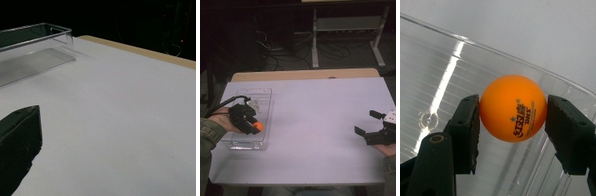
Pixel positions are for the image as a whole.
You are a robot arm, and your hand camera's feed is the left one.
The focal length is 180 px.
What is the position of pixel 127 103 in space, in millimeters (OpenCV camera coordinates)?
(51, 9, 299)

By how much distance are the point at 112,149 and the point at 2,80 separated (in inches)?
12.57

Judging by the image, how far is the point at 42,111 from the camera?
0.30 metres

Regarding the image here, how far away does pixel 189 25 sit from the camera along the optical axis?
134.4 centimetres

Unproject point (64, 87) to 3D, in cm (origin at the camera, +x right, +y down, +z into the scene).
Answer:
(-6.7, -2.1, 36.2)

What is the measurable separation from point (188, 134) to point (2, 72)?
43.5 centimetres

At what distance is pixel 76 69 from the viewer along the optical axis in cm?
43.1

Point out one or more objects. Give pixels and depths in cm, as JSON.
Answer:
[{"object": "tray", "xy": [59, 45], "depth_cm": 45.9}]

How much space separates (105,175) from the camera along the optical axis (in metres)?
0.19

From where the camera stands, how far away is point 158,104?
287 mm

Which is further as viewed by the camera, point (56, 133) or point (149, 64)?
point (149, 64)

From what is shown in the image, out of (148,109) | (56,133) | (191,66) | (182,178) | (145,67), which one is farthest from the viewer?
(191,66)

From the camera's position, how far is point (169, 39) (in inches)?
57.66

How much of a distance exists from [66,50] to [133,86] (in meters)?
0.25

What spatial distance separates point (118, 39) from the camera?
4.264 ft

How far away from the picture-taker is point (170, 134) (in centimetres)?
23.1

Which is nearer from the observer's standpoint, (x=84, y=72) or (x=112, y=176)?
(x=112, y=176)

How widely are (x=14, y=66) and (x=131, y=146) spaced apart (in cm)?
39.2
